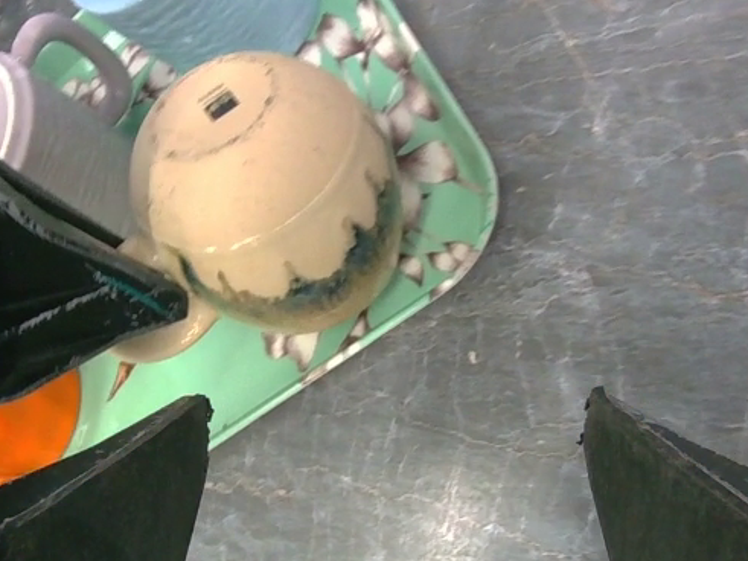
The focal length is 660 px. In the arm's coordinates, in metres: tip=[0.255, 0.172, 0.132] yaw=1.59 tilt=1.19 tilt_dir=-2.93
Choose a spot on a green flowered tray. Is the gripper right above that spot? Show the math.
Green flowered tray: at (246, 366)
Spot straight below the gripper: (534, 450)
Gap right in the image ≈ -0.137 m
Gap up in the image ≈ 0.045 m
Image right, in the arm's axes = (cos(yaw), sin(yaw)) = (cos(1.59), sin(1.59)) = (-0.019, 1.000)
Image up, in the arm's axes = (-sin(yaw), cos(yaw)) = (-1.000, -0.019)
Move = gap right × image right + gap up × image up = -0.137 × (-0.019, 1.000) + 0.045 × (-1.000, -0.019) = (-0.042, -0.138) m
New position = tip + move = (0.255, 0.172) + (-0.042, -0.138) = (0.213, 0.034) m
Length of the move = √((-0.042)² + (-0.138)²) = 0.144 m
Lined up (within 0.02 m)? 0.144 ≥ 0.02, so no
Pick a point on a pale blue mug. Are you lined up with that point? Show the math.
Pale blue mug: at (201, 12)
Spot straight below the gripper: (534, 450)
Gap right in the image ≈ -0.124 m
Gap up in the image ≈ 0.196 m
Image right, in the arm's axes = (cos(yaw), sin(yaw)) = (cos(1.59), sin(1.59)) = (-0.019, 1.000)
Image up, in the arm's axes = (-sin(yaw), cos(yaw)) = (-1.000, -0.019)
Move = gap right × image right + gap up × image up = -0.124 × (-0.019, 1.000) + 0.196 × (-1.000, -0.019) = (-0.194, -0.128) m
New position = tip + move = (0.255, 0.172) + (-0.194, -0.128) = (0.061, 0.044) m
Length of the move = √((-0.194)² + (-0.128)²) = 0.232 m
Lined up (within 0.02 m)? 0.232 ≥ 0.02, so no
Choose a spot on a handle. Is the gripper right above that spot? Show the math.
Handle: at (47, 28)
Spot straight below the gripper: (534, 450)
Gap right in the image ≈ -0.220 m
Gap up in the image ≈ 0.215 m
Image right, in the arm's axes = (cos(yaw), sin(yaw)) = (cos(1.59), sin(1.59)) = (-0.019, 1.000)
Image up, in the arm's axes = (-sin(yaw), cos(yaw)) = (-1.000, -0.019)
Move = gap right × image right + gap up × image up = -0.220 × (-0.019, 1.000) + 0.215 × (-1.000, -0.019) = (-0.211, -0.224) m
New position = tip + move = (0.255, 0.172) + (-0.211, -0.224) = (0.044, -0.052) m
Length of the move = √((-0.211)² + (-0.224)²) = 0.308 m
Lined up (within 0.02 m)? 0.308 ≥ 0.02, so no
